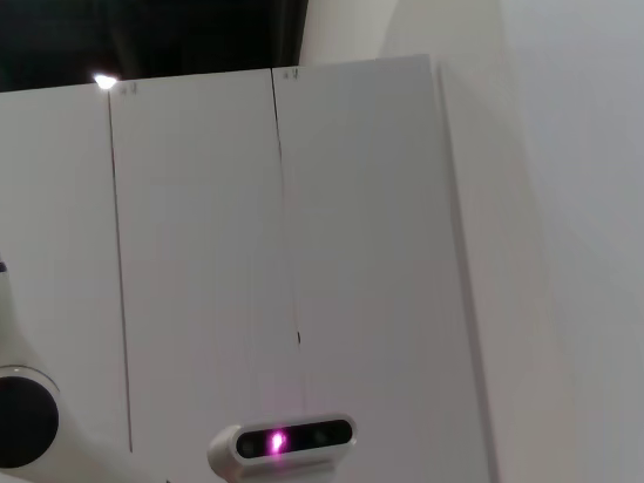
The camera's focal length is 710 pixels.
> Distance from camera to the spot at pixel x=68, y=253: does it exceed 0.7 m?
Yes.
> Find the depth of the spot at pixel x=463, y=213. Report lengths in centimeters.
~138.6 cm.
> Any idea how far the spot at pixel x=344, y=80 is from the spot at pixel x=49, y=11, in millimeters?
~3621 mm.
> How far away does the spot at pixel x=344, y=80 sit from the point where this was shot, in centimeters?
~153.8 cm.
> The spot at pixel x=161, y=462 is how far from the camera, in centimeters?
~139.8 cm.
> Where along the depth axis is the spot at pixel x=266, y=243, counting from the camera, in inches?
~57.8 in.
